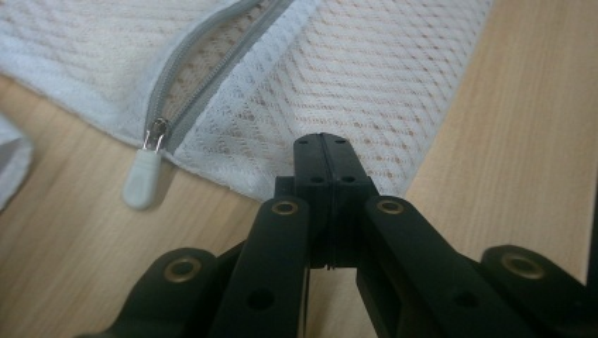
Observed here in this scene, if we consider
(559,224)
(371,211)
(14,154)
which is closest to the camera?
(371,211)

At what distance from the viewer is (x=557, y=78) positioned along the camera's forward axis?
144 mm

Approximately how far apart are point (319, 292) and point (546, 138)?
0.394 ft

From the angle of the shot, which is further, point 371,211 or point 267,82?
point 267,82

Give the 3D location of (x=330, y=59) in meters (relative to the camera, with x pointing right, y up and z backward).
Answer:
(0.013, 0.045, -0.125)

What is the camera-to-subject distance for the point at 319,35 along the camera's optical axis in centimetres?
12.7

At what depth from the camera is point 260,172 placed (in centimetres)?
10.4

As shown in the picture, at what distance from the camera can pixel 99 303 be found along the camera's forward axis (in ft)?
0.304

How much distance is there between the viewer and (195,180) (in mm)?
107

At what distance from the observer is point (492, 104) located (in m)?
0.135

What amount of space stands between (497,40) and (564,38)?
1.52 inches

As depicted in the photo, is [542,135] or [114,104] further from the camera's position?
[542,135]

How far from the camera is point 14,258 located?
0.093m

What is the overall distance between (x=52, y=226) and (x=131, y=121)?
0.041 m

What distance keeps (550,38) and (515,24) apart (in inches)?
0.75

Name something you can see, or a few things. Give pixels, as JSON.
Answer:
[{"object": "mesh", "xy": [339, 64]}]

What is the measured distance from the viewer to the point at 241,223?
105mm

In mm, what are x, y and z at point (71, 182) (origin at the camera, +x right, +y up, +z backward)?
(-76, -4, -101)
